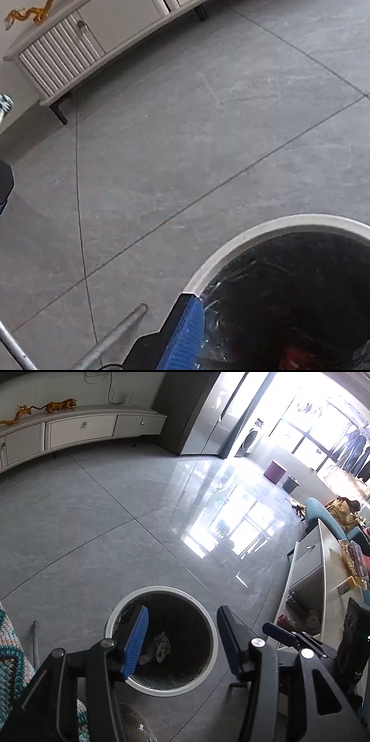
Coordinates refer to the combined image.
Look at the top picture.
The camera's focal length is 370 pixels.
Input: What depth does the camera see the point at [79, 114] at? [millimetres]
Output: 1526 mm
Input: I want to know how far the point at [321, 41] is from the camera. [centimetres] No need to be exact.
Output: 102 cm
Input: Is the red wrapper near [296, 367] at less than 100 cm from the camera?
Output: yes
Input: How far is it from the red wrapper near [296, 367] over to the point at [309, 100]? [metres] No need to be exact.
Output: 0.65 m
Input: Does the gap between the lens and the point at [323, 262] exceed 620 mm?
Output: no
